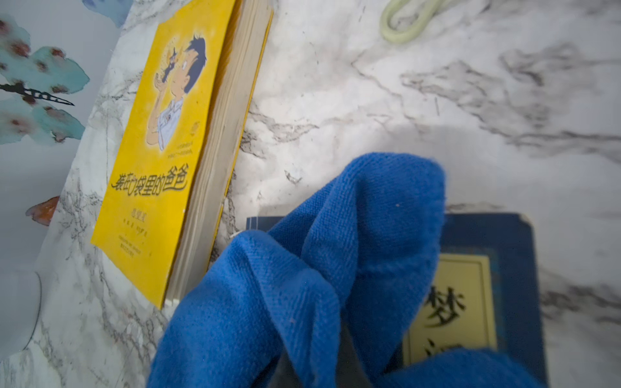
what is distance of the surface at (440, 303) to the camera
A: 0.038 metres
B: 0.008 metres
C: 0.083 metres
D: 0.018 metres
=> C
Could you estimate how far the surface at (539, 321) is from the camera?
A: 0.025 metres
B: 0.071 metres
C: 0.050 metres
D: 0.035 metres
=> B
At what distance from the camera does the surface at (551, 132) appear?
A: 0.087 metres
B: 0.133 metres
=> A
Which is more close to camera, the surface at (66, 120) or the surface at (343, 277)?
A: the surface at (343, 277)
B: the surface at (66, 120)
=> A
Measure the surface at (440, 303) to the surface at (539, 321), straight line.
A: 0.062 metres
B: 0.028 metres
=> B
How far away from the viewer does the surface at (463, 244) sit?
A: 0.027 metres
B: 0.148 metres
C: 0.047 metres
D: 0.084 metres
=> D
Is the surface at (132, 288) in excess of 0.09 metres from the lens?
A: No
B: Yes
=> B
